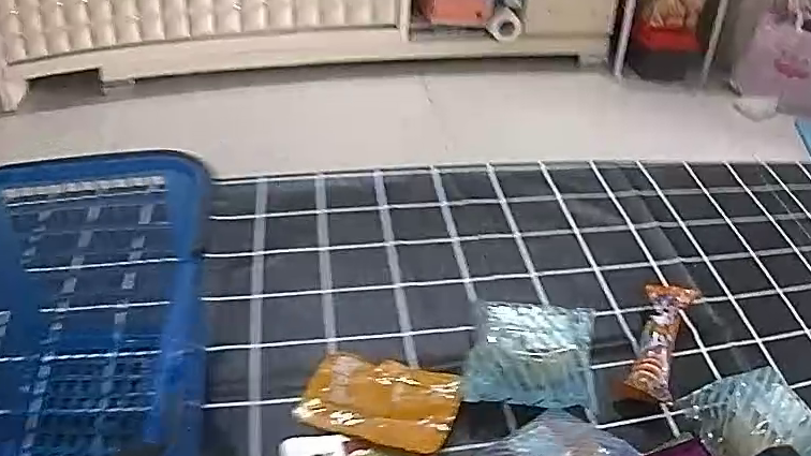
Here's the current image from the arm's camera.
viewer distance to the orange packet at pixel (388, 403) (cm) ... 37.5
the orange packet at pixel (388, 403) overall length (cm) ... 9.0
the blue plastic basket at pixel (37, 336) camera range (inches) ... 14.8
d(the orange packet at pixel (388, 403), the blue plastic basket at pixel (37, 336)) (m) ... 0.247
